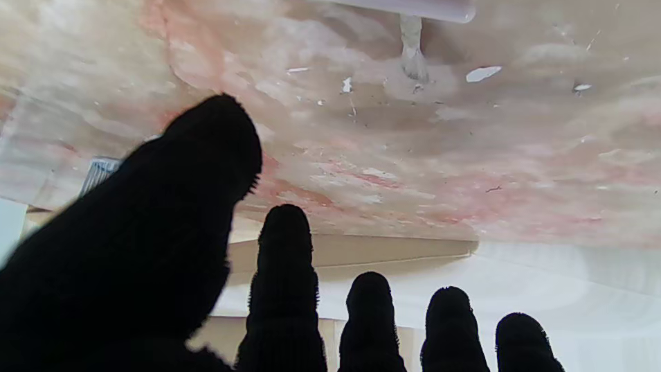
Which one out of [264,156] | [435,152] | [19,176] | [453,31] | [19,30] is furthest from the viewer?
[19,176]

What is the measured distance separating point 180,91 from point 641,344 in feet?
1.730

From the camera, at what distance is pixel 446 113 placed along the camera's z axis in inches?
8.66

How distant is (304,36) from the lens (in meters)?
0.176

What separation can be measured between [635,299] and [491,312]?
0.540ft

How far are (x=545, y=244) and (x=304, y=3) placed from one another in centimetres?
47.0

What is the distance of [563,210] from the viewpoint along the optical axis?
0.352 metres

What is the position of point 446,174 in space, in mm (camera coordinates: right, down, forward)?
(98, -10, 312)

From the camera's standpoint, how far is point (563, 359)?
0.423 m

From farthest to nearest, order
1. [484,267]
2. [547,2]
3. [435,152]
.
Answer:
[484,267] > [435,152] > [547,2]

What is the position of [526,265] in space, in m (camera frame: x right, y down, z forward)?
(0.263, 0.107, 0.487)

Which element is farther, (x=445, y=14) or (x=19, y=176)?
(x=19, y=176)

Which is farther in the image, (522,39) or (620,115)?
(620,115)

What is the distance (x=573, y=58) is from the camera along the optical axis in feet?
0.510

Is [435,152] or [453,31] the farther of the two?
[435,152]

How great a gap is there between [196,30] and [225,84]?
47mm

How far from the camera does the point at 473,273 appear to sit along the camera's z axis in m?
0.515

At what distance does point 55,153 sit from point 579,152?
1.688 ft

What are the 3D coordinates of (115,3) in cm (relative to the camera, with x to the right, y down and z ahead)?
(-9.7, -8.2, 17.9)

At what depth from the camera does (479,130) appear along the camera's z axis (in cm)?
23.2

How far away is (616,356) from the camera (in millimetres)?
401

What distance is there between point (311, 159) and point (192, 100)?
0.110 metres

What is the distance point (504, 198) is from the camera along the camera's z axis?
348 millimetres
